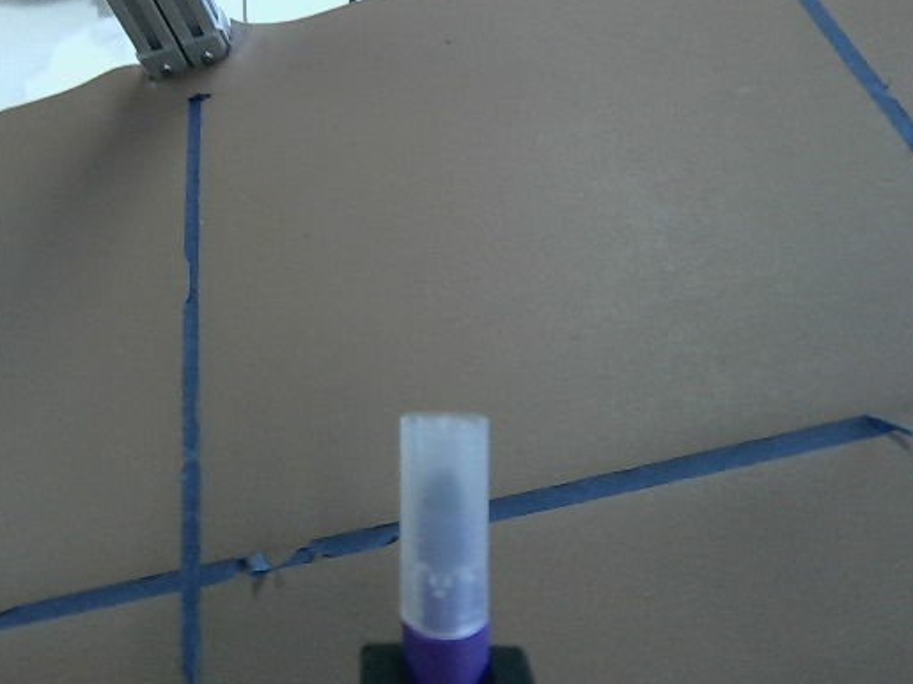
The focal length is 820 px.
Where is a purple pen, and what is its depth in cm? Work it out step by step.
Location: (444, 532)
Opposite edges: (401, 548), (486, 548)
Apparent size = 486 - 401 = 85 px
Real size ~ 1.5 cm
Depth = focal length * real size / apparent size = 820 * 1.5 / 85 = 14.5 cm
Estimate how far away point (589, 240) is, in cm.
43.4
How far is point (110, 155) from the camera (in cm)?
58.5
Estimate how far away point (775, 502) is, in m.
0.333
